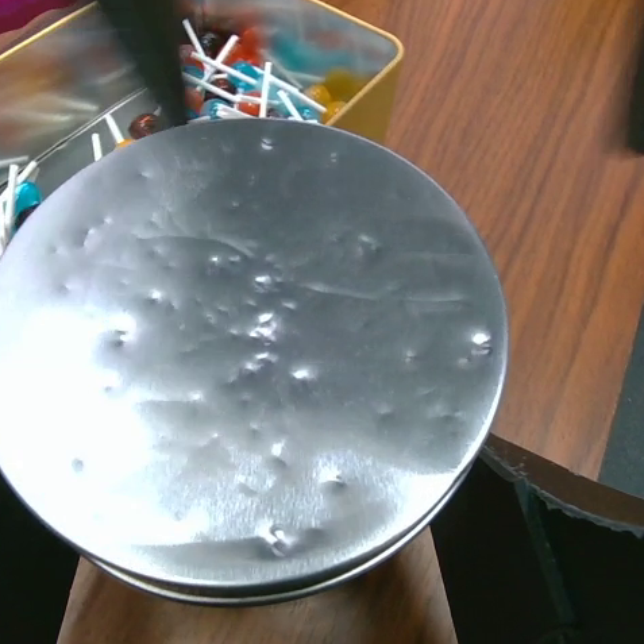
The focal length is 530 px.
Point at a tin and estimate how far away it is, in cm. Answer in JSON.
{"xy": [242, 359], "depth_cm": 7.8}
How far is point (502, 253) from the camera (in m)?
0.21
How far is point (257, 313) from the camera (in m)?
0.08
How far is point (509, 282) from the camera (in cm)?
20.5
